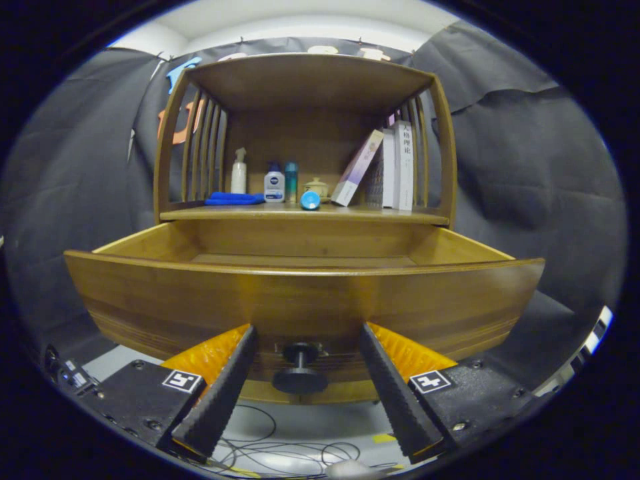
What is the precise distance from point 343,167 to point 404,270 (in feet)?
1.915

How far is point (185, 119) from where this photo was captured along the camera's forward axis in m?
0.788

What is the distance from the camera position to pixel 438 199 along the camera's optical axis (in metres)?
0.971

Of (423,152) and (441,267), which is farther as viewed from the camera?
(423,152)

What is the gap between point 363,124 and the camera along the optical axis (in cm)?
61.2

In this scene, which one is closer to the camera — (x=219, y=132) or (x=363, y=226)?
(x=363, y=226)

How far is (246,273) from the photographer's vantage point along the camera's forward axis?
0.128 meters

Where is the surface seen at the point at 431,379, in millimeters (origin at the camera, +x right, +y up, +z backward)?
(48, -67, -62)

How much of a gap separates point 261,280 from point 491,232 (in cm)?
91.3

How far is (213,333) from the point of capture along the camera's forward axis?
14.1 cm

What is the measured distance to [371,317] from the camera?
14.4 centimetres

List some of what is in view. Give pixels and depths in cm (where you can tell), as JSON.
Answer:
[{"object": "teal bottle", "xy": [291, 181], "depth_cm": 62.4}, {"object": "white spray bottle", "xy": [239, 172], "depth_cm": 58.0}, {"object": "countertop", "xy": [373, 215], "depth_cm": 33.8}, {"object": "small jar", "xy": [317, 187]}, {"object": "wooden cabinet drawer", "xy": [307, 293], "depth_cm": 13.4}, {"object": "blue cloth", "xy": [233, 199], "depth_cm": 51.0}]

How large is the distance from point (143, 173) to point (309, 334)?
1.266 meters

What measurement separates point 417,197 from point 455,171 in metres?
0.162

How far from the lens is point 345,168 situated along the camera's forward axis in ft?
2.120

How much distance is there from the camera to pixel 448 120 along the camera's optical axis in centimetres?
29.6

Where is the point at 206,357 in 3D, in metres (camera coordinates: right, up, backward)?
(-0.061, -0.073, -0.087)

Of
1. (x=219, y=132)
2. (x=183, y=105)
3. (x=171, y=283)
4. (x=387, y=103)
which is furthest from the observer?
(x=183, y=105)
